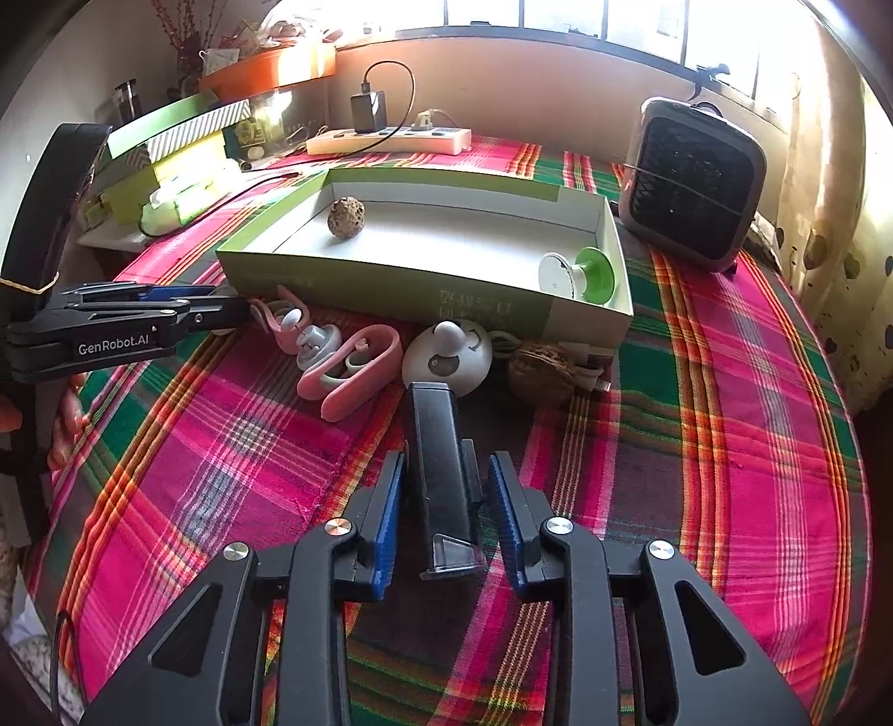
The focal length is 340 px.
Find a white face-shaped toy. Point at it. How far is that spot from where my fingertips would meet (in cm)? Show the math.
Where the fingertips would meet: pixel (446, 469), depth ~ 12.9 cm
White face-shaped toy: pixel (454, 354), depth ~ 13.6 cm
Ahead = object depth - fingertip depth = 13.6 - 12.9 = 0.7 cm
Right of the fingertips ~ 0.3 cm
Down from the fingertips ~ -4.5 cm
Straight-line distance = sqrt(ahead**2 + right**2 + down**2) = sqrt(0.7**2 + 0.3**2 + (-4.5)**2) = 4.6 cm
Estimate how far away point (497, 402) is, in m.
0.147
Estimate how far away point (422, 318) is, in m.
0.170
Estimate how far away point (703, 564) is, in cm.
9.4
